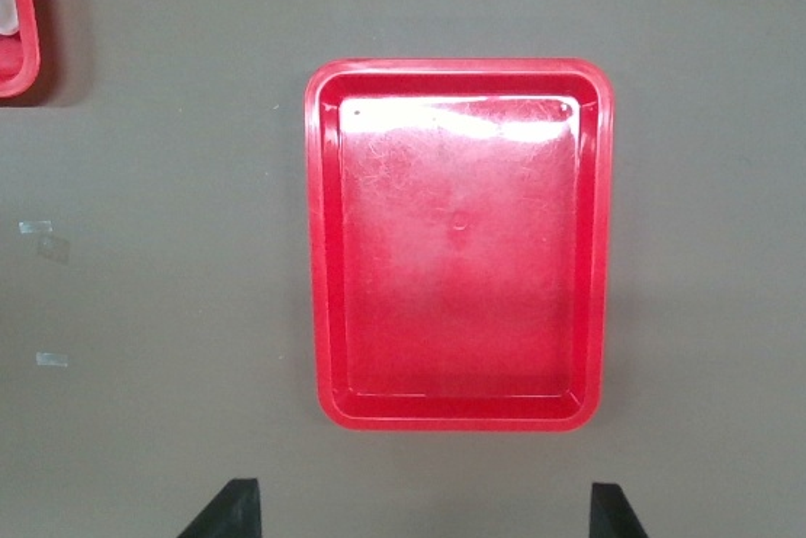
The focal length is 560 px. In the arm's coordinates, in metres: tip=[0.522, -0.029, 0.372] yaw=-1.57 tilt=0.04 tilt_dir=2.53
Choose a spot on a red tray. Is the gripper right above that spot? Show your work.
Red tray: pixel (461, 74)
Spot straight below the gripper: (462, 295)
Gap right in the picture ~ 0.002 m
Gap up in the picture ~ 0.194 m
Picture right, in the arm's axes = (cos(yaw), sin(yaw)) = (cos(-1.57), sin(-1.57)) = (0.001, -1.000)
Picture up, in the arm's axes = (-sin(yaw), cos(yaw)) = (1.000, 0.001)
Move = gap right * picture right + gap up * picture up = 0.002 * (0.001, -1.000) + 0.194 * (1.000, 0.001) = (0.194, -0.002) m
Target = tip + move = (0.522, -0.029) + (0.194, -0.002) = (0.716, -0.031) m
Length of the move = sqrt(0.194**2 + (-0.002)**2) = 0.194 m
Lined up (within 0.02 m)? 0.194 >= 0.02, so no
